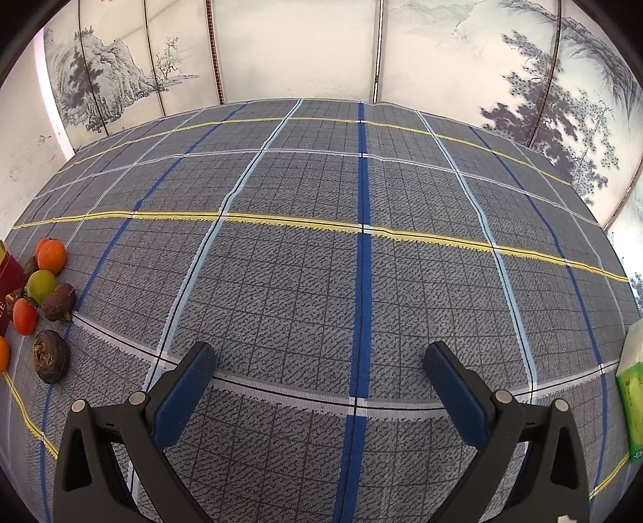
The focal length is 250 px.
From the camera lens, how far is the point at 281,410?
97mm

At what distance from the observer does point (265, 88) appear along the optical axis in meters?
0.597

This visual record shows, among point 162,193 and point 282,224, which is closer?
point 282,224

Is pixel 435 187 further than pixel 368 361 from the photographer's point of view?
Yes

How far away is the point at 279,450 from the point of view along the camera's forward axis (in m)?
0.086

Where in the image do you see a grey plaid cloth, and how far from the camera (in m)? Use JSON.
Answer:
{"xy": [361, 241], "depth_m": 0.156}

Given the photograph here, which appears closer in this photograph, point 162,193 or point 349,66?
point 162,193

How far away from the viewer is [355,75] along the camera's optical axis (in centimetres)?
53.8

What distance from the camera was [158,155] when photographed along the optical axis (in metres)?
0.258

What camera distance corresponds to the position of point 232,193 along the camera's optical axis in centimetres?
19.0

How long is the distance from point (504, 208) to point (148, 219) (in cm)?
33.0

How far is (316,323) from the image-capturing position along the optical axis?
12.3 cm

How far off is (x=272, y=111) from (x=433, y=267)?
13.41 inches

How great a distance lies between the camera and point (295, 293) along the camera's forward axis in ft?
0.437

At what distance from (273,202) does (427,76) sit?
0.659 metres

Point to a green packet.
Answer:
(631, 402)

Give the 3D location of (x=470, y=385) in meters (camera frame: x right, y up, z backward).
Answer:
(0.053, -0.039, -0.069)

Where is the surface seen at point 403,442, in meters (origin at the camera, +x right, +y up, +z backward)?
(0.037, -0.075, -0.087)

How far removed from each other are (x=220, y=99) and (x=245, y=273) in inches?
32.06
